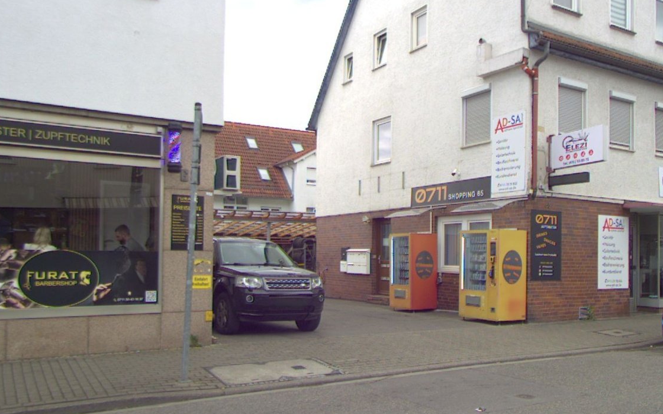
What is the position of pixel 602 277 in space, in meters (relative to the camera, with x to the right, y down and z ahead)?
(6.52, 1.62, 13.88)

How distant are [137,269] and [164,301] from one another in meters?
0.62

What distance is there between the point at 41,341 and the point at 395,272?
9.54 m

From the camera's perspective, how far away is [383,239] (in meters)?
17.6

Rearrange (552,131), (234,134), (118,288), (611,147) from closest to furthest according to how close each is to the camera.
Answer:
(118,288)
(552,131)
(611,147)
(234,134)

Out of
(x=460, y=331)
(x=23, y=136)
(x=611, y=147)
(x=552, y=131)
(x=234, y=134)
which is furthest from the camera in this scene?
(x=234, y=134)

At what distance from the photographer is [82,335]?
8.02 meters

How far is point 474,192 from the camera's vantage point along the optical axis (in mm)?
13910

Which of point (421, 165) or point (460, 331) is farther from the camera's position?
point (421, 165)

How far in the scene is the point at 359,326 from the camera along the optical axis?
10924 millimetres

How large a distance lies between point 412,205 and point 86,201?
8677 millimetres

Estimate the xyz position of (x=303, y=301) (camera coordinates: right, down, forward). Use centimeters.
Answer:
(-47, 159, 1001)

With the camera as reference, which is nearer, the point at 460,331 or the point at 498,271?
the point at 460,331

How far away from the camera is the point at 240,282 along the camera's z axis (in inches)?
384

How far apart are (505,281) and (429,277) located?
9.52ft

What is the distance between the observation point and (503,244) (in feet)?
40.4

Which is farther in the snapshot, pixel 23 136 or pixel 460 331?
pixel 460 331

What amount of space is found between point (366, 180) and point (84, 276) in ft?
36.2

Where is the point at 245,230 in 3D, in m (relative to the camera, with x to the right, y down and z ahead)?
(-4.58, 1.23, 31.44)

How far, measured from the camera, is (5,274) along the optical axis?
7592 millimetres

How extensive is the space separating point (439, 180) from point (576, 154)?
3.68 meters

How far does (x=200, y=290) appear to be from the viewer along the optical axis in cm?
893

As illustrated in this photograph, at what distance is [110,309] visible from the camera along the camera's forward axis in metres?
8.19
